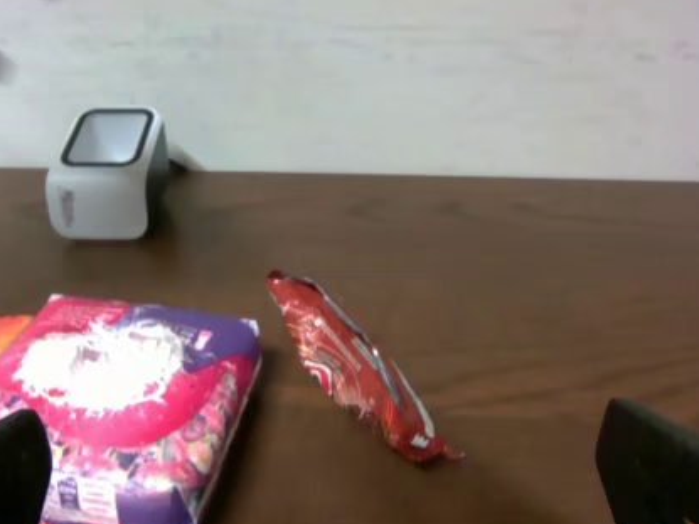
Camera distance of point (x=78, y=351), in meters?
Roughly 0.260 meters.
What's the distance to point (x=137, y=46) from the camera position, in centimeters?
Roughly 53.4 centimeters.
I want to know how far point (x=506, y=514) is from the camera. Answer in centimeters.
About 26.7 centimeters from the camera.
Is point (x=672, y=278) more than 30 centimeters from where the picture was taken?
Yes.
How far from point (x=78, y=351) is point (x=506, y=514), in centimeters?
Best guess: 22.2 centimeters.
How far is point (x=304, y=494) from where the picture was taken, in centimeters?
Estimated at 27.1 centimeters.
